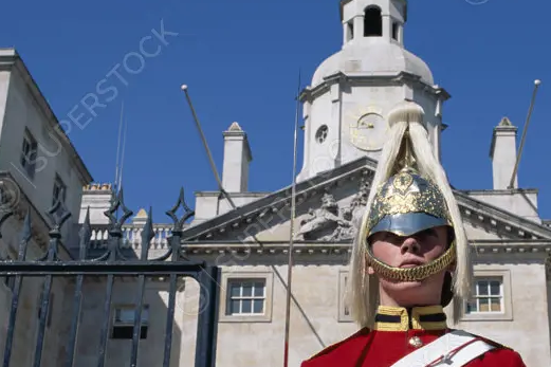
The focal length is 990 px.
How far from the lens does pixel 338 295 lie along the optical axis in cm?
2343

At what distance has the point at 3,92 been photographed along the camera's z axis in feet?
76.0

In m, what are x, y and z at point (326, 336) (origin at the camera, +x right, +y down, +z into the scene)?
(1.19, 3.61, 23.17)

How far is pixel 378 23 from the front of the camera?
34.4 meters

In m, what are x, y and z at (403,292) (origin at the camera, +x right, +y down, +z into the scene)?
(0.52, 0.44, 3.96)

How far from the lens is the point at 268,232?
25.0 meters

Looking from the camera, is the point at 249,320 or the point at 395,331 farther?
the point at 249,320

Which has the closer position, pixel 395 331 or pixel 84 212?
pixel 395 331

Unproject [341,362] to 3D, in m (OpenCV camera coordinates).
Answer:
(0.26, 0.71, 3.91)

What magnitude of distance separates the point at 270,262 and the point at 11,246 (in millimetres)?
6186

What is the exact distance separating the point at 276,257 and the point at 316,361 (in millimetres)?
20705

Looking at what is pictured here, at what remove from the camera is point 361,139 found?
1197 inches

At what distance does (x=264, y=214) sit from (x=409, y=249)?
21027mm

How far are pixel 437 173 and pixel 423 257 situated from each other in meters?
0.44

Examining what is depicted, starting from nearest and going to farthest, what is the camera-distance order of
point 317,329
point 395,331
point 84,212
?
point 395,331 < point 317,329 < point 84,212

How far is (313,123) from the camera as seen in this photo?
32.1m

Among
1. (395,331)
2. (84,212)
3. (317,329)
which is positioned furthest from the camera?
(84,212)

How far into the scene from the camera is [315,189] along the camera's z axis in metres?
25.1

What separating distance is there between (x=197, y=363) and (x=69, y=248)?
71.9 ft

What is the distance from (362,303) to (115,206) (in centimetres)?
141

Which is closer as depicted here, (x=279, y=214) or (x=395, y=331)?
(x=395, y=331)

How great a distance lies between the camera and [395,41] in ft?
111

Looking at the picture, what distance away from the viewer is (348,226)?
24.6 m
